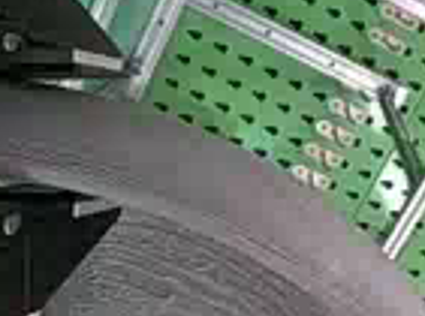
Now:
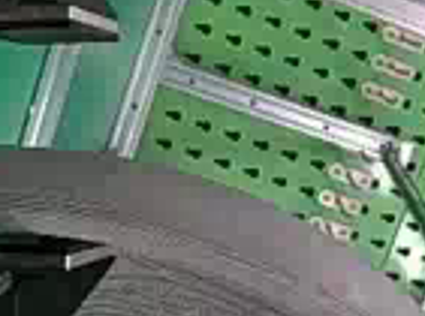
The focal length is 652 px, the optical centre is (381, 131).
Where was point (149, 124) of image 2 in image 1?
[171, 40]
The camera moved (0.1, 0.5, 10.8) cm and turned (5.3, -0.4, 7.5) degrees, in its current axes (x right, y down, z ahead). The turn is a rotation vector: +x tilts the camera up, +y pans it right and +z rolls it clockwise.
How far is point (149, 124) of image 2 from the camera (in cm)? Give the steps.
In image 1: (171, 40)
Lens distortion: small
With the camera's turn undone = (171, 40) rotated by (-5.3, 0.4, -7.5) degrees = (171, 128)
Parallax in x = 171 − 149 = 22 px
Pixels from centre = 171 − 381 = -210 px
Depth = (focal length × move right − pixels from centre × move ahead) / parallax = (652 × 0.1 − (-210) × 10.8) / 22 = (65.2 − (-2268)) / 22 = 2333.2 / 22 = 106.1 cm
